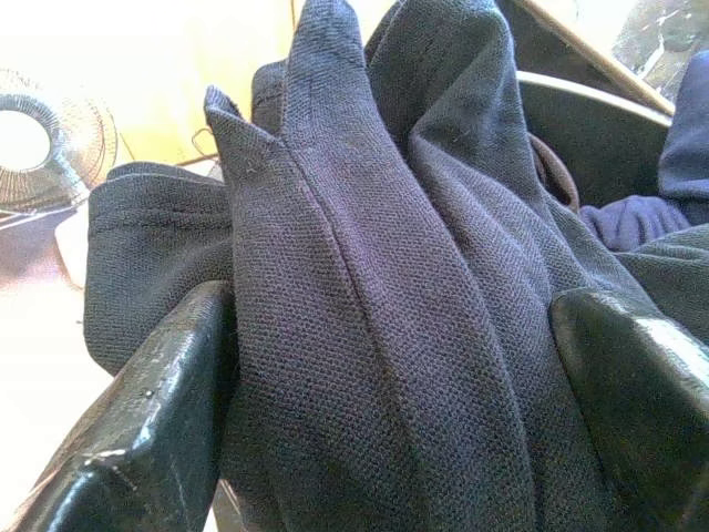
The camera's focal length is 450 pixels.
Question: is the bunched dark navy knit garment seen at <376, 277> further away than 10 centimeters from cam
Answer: nope

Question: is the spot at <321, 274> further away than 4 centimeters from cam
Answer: yep

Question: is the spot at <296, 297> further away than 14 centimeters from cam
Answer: nope

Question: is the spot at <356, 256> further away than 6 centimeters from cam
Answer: yep

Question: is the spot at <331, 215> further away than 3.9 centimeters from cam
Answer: yep

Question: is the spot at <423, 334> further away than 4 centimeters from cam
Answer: yep

